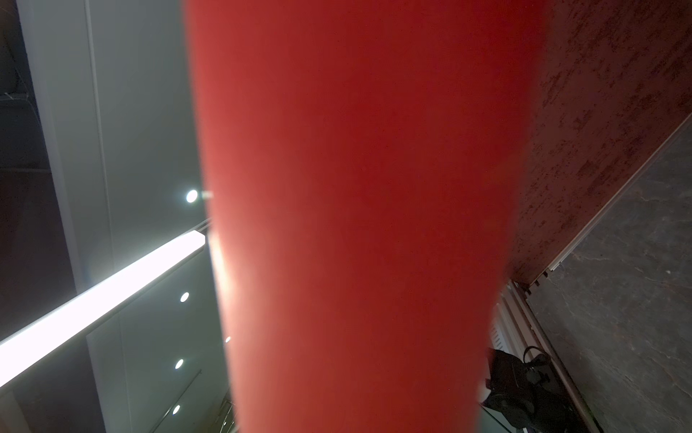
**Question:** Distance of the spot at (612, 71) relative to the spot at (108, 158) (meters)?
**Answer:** 2.206 m.

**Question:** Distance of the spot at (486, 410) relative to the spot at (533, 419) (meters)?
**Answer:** 0.089 m.

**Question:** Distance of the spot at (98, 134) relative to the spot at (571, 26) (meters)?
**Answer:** 2.046 m.

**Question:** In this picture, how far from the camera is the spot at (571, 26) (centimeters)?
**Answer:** 46.6 cm.

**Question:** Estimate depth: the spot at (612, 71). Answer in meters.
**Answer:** 0.475 m.

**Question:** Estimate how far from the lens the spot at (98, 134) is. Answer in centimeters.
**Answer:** 137.7 cm.

